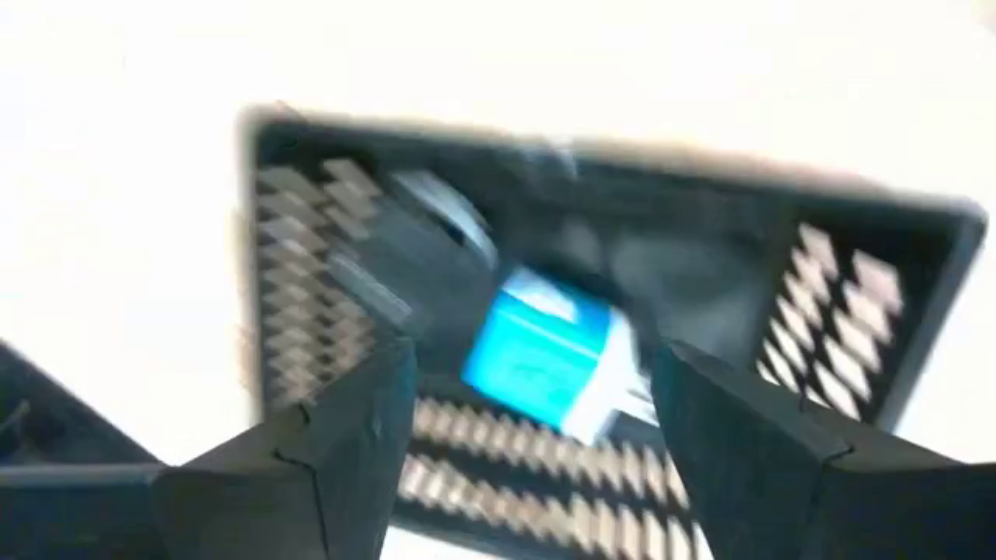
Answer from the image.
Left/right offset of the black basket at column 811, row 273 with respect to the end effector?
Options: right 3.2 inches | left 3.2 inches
right 3.2 inches
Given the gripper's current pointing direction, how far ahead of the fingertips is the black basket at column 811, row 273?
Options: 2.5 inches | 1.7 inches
1.7 inches
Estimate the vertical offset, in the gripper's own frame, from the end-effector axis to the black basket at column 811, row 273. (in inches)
Up 0.2 inches.
